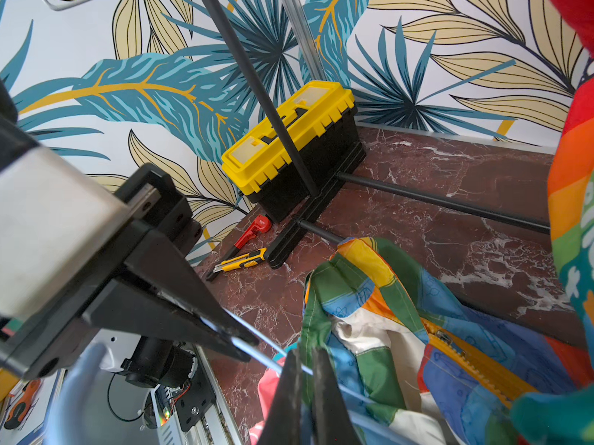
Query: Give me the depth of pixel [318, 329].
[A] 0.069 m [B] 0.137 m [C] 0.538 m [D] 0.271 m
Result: D
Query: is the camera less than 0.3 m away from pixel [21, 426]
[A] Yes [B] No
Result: B
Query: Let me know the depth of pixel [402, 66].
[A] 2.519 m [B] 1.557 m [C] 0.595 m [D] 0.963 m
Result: C
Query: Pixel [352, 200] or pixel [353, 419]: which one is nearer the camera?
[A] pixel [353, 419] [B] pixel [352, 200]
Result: A
